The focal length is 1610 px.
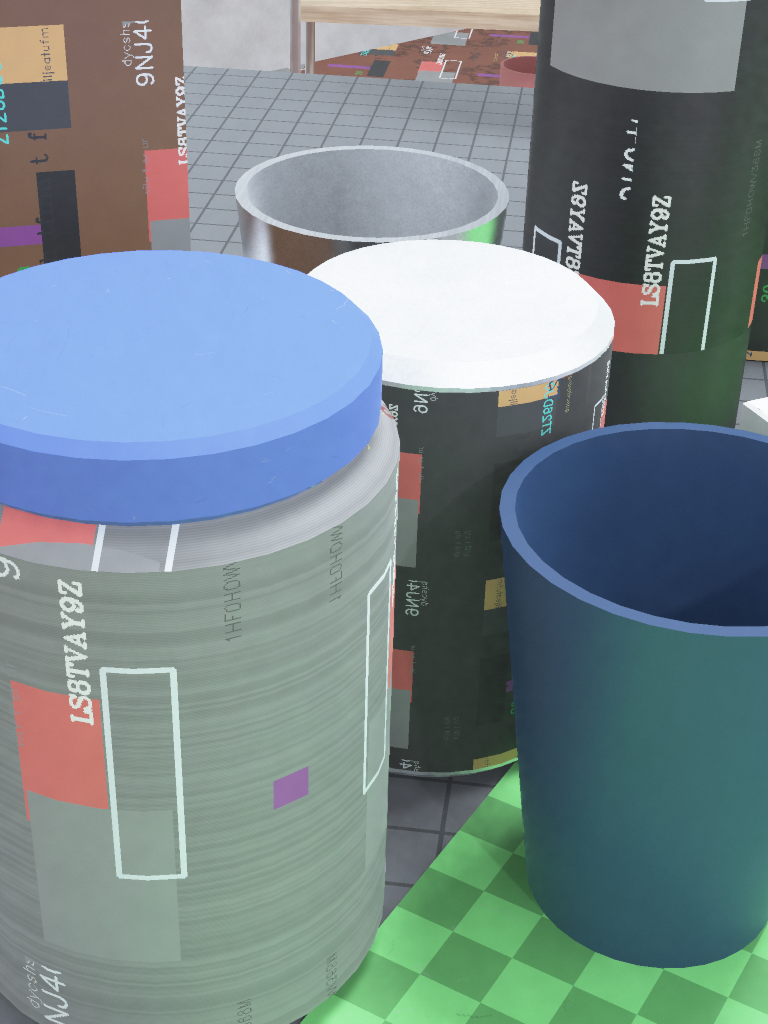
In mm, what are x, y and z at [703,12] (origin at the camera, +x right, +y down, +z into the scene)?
(88, -137, 443)

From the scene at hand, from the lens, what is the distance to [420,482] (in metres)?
0.339

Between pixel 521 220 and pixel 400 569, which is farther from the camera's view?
pixel 521 220

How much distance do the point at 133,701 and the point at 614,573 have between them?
0.427 ft

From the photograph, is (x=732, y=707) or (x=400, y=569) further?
(x=400, y=569)

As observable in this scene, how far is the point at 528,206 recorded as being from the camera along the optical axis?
508 mm

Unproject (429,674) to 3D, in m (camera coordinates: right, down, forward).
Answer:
(0.010, 0.037, 0.364)

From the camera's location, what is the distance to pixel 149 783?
27.1cm

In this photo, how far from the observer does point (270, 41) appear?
3200 millimetres

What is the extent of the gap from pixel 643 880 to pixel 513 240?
0.407 meters

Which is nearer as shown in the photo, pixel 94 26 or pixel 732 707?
pixel 732 707

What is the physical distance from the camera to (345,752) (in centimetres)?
29.1

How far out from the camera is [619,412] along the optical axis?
0.509 metres

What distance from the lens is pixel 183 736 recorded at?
0.876ft

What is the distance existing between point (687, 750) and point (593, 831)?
33 millimetres

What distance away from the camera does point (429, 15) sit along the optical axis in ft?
5.692

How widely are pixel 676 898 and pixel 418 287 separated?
0.466 ft
